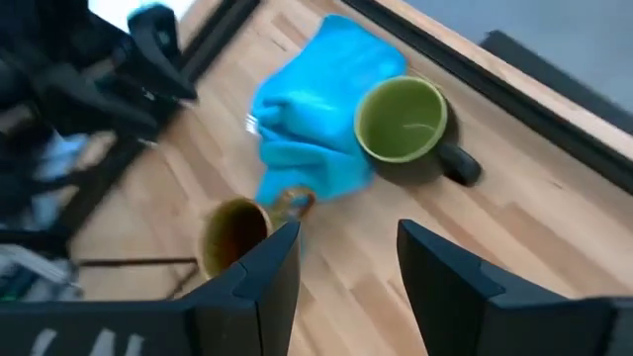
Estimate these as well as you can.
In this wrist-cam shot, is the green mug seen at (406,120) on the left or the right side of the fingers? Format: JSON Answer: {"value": "right"}
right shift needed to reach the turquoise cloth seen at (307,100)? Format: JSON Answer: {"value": false}
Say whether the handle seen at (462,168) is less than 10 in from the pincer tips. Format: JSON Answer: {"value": true}
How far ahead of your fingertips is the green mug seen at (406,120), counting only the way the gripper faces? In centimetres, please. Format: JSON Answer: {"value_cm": 26.7}
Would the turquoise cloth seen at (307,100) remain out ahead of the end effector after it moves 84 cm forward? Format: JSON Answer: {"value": false}
